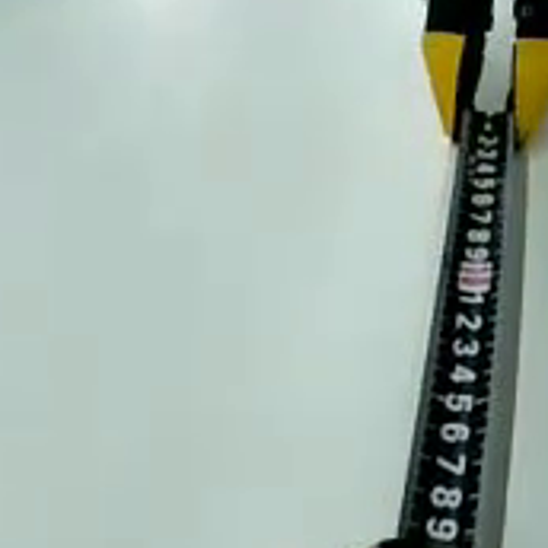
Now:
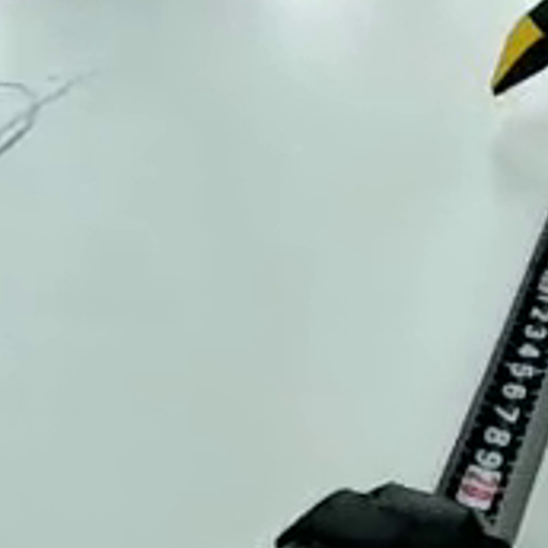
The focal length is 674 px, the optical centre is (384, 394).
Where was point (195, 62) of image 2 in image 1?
[59, 78]
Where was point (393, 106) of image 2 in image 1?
[271, 75]
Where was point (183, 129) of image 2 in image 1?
[58, 152]
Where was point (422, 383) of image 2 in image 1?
[366, 374]
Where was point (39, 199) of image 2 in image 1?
out of view
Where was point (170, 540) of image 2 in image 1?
out of view
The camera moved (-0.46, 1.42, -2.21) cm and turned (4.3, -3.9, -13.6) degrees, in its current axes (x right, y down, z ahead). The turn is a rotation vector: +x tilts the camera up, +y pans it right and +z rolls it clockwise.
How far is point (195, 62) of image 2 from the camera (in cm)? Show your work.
Same point in image 1: (59, 78)
Lens distortion: too large to triangulate
Estimated depth ~ 48.1 cm
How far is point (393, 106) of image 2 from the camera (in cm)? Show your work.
Same point in image 1: (271, 75)
Lens distortion: too large to triangulate
Estimated depth ~ 40.2 cm
